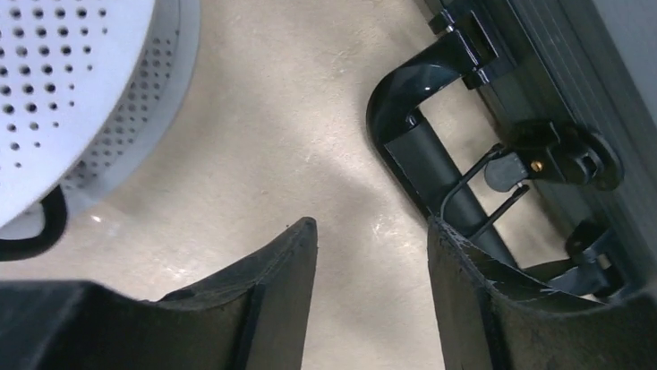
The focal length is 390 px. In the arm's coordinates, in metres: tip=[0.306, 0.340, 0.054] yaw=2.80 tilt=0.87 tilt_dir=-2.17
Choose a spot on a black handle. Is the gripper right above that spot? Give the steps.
Black handle: at (6, 249)
Going straight down, the gripper lands at: (347, 217)
Error right in the picture ~ -0.113 m
Error up in the picture ~ -0.002 m
Picture right, in the arm's axes = (cos(yaw), sin(yaw)) = (cos(2.80), sin(2.80)) = (-0.942, 0.335)
Picture up, in the arm's axes = (-sin(yaw), cos(yaw)) = (-0.335, -0.942)
Move = error right * picture right + error up * picture up = -0.113 * (-0.942, 0.335) + (-0.002) * (-0.335, -0.942) = (0.107, -0.036) m
Goal = tip + move = (0.306, 0.340) + (0.107, -0.036) = (0.413, 0.304) m
Distance to move = sqrt(0.107**2 + (-0.036)**2) = 0.113 m
Lined up (within 0.02 m)? 0.113 >= 0.02, so no
